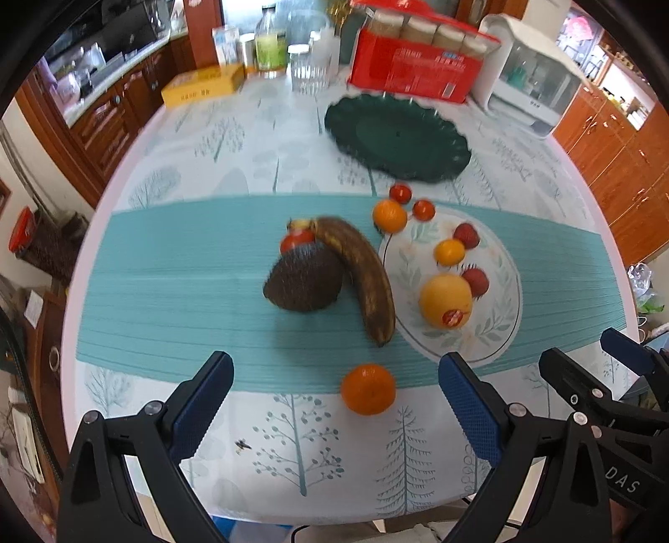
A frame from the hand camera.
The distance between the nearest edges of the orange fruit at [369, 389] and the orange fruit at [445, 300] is 64 millimeters.
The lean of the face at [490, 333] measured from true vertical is 90 degrees.
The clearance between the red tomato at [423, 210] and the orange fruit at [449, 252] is 37 millimeters.
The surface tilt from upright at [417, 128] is 86 degrees.
